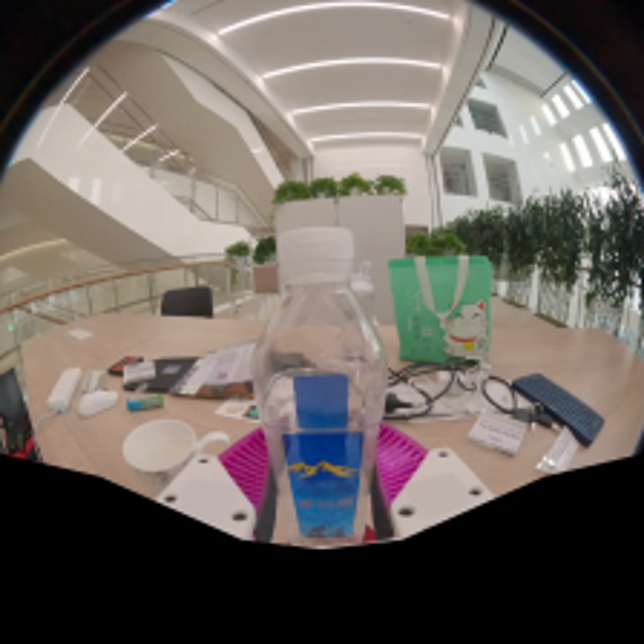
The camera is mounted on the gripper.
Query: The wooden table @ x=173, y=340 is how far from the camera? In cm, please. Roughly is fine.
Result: ~82 cm.
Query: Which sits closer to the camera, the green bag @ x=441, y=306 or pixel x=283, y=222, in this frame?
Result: The green bag @ x=441, y=306.
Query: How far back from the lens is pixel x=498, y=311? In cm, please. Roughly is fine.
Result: ~308 cm.
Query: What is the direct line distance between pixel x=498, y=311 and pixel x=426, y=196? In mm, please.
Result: ~5053 mm.
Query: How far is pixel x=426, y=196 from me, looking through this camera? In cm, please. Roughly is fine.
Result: ~654 cm.
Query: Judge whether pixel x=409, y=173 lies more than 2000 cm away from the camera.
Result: No.
